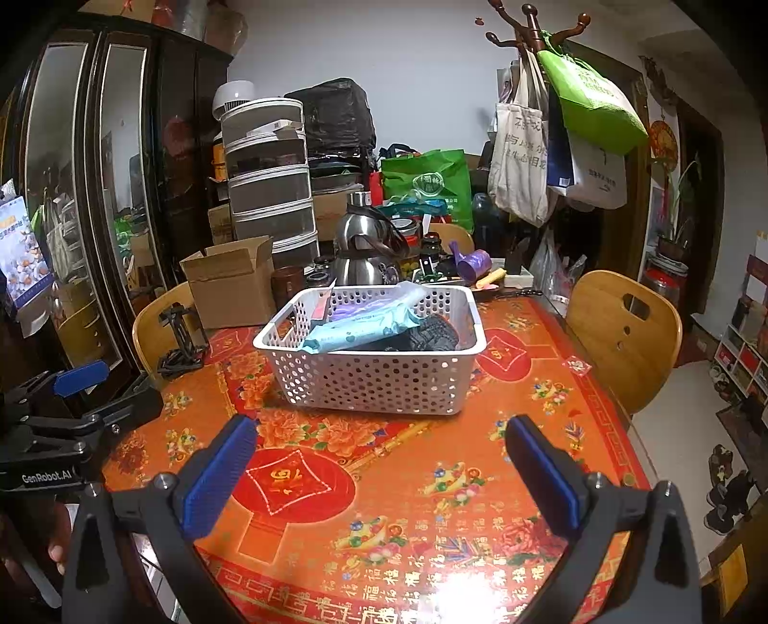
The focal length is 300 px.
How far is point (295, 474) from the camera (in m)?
0.33
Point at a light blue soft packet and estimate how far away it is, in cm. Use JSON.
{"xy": [350, 332], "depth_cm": 34.3}
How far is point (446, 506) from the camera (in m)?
0.28
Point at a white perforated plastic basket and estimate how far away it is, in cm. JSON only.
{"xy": [406, 382], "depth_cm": 35.9}
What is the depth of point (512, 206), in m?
0.85
